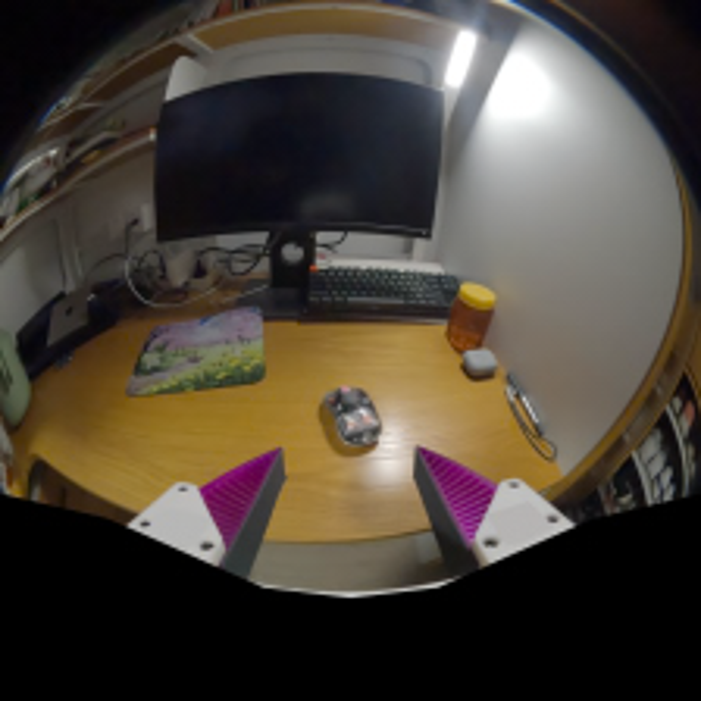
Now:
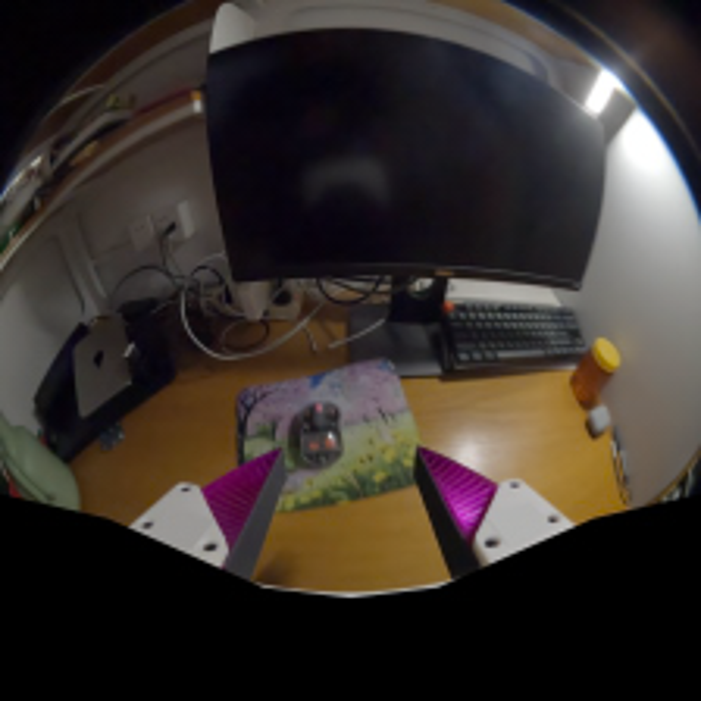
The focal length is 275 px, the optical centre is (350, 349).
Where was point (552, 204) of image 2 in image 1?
[373, 165]
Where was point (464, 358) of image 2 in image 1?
[313, 300]
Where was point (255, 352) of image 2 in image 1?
[171, 307]
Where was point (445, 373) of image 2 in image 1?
[302, 317]
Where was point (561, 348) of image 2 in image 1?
[429, 300]
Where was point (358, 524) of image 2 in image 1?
[194, 406]
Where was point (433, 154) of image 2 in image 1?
[269, 149]
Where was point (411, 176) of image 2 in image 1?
[255, 165]
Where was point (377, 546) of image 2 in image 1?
[201, 424]
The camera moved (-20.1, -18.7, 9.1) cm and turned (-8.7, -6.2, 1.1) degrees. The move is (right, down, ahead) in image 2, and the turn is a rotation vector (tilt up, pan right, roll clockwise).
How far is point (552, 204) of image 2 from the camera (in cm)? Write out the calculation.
In image 1: (373, 165)
Lens distortion: too large to triangulate
Depth by eye ~ 25.2 cm
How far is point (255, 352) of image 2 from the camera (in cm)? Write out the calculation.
In image 1: (171, 307)
Lens distortion: too large to triangulate
Depth by eye ~ 49.1 cm
